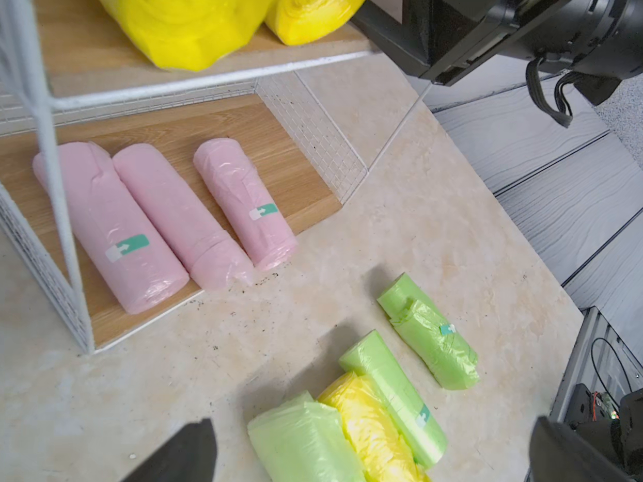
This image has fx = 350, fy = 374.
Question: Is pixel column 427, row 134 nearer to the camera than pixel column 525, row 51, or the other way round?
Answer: pixel column 525, row 51

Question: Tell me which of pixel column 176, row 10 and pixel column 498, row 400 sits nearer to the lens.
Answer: pixel column 176, row 10

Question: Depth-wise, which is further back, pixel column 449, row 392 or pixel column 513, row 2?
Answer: pixel column 449, row 392

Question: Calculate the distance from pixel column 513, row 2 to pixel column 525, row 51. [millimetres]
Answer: 45

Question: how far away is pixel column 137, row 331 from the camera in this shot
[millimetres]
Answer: 307

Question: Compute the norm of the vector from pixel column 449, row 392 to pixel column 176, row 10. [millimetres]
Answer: 433

